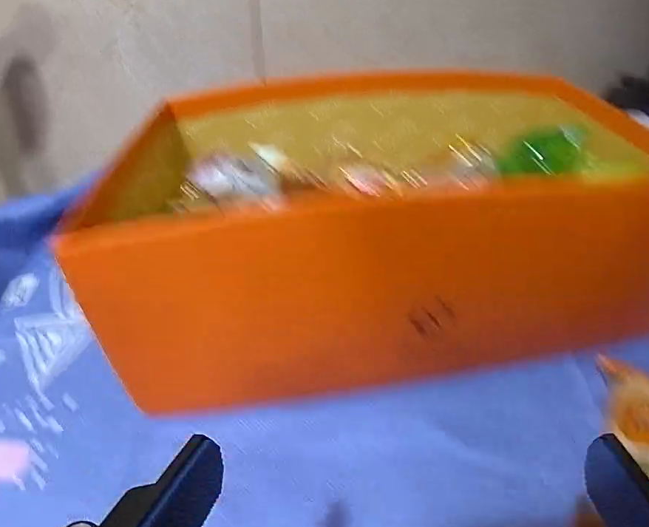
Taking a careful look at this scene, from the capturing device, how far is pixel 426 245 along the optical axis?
0.179 m

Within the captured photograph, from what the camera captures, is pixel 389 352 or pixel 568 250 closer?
pixel 568 250

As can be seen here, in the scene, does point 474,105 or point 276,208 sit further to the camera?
point 474,105

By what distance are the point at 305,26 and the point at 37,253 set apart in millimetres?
359

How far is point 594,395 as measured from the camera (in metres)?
0.212

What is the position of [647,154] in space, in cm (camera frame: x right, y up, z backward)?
(20.9, 8.0, -24.2)

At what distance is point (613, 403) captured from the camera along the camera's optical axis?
183 mm

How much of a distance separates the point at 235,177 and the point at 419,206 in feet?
0.390

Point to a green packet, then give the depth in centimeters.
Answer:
[547, 154], 23.7 centimeters

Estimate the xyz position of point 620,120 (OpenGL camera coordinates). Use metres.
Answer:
(0.205, 0.111, -0.266)

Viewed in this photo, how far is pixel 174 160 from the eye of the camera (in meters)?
0.333

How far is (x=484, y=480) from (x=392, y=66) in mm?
425

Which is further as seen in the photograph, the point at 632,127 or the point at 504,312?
the point at 632,127

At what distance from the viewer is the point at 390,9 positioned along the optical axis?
1.402 ft

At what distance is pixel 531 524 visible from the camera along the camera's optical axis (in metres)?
0.162

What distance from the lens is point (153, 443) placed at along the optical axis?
0.222m

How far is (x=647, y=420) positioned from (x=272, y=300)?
0.186 m

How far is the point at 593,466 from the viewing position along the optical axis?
93 mm
